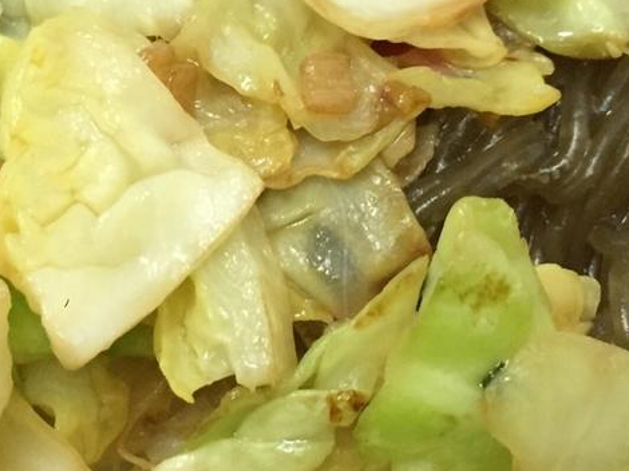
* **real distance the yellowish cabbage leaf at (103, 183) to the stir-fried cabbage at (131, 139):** 7 mm.
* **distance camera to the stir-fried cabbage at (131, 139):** 277 mm.
